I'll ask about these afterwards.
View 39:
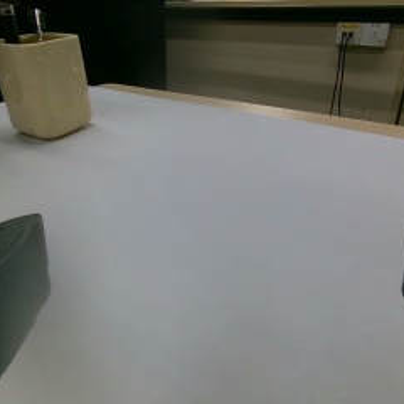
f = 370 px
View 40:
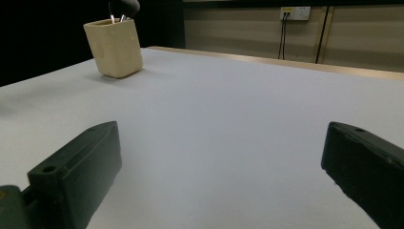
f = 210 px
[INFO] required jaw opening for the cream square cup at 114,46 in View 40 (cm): 9.7
